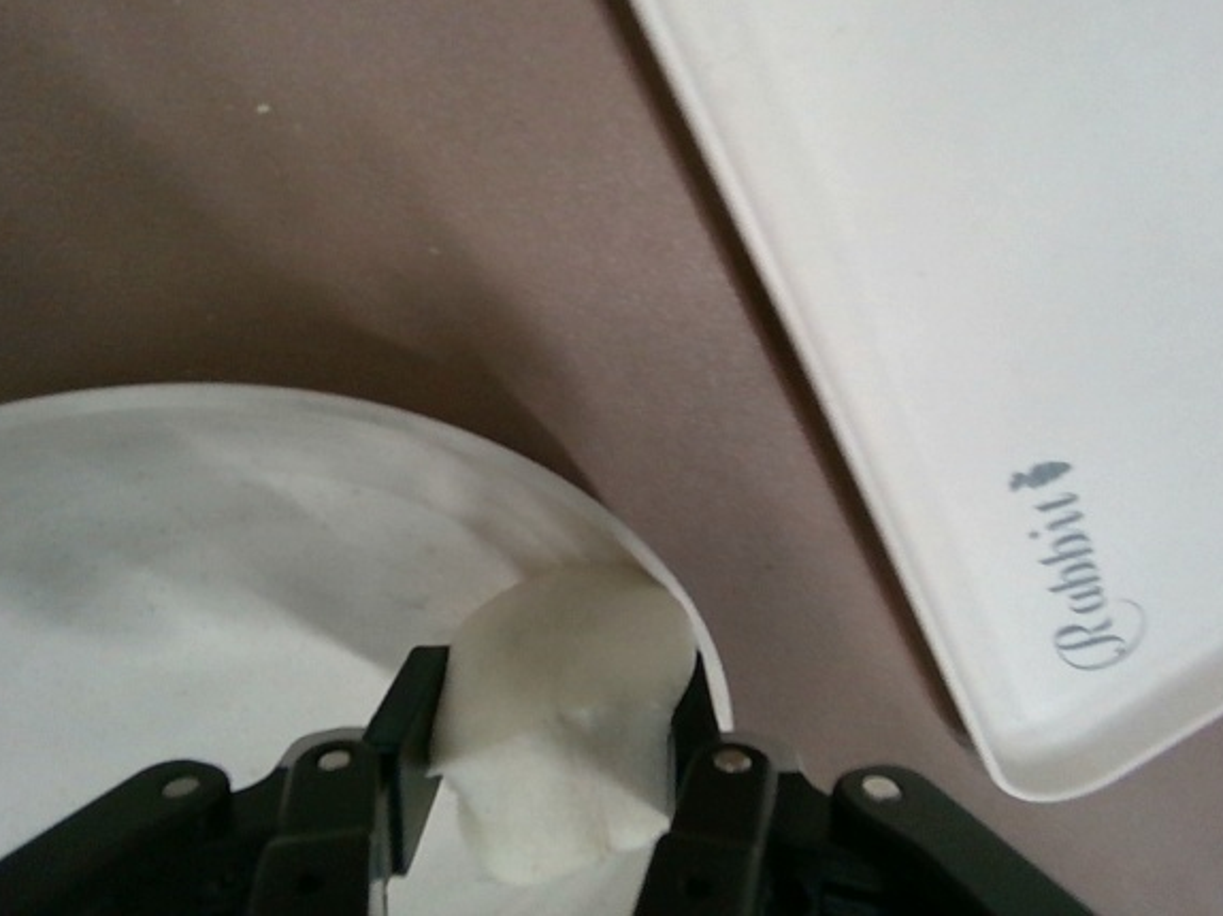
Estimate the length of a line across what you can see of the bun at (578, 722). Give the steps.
Real size ~ 3.9 cm
Endpoints: (439, 701), (668, 737)
Size in pixels = sqrt((668 - 439)**2 + (737 - 701)**2) = 232 px
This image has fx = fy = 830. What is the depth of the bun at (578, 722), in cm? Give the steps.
Distance from the camera = focal length * real size / size in pixels = 830 * 3.9 / 232 = 14.0 cm
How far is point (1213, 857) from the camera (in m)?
0.28
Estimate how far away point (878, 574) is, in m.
0.20
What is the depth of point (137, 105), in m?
0.12
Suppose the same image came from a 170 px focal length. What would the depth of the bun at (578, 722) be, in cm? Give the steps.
Distance from the camera = focal length * real size / size in pixels = 170 * 3.9 / 232 = 2.9 cm
